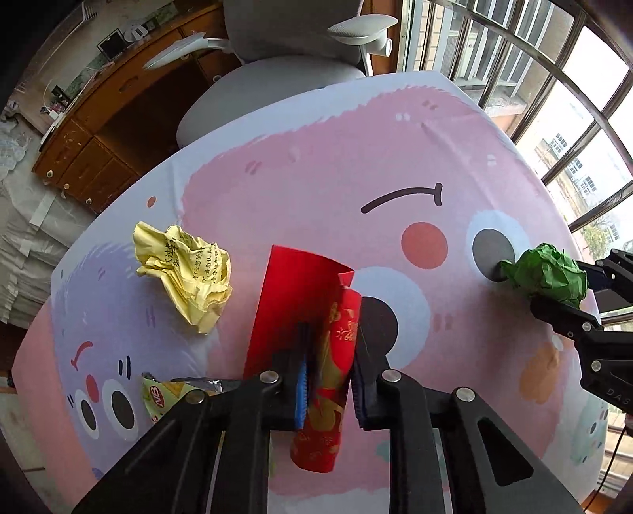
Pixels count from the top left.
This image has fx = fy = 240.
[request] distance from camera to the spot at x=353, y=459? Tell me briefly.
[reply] Approximately 0.139 meters.
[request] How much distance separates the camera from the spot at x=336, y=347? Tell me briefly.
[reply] Somewhere near 0.092 meters.
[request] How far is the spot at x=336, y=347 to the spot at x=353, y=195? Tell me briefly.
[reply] About 0.134 meters.
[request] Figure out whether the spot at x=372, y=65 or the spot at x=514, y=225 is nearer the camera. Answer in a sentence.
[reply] The closer one is the spot at x=514, y=225.
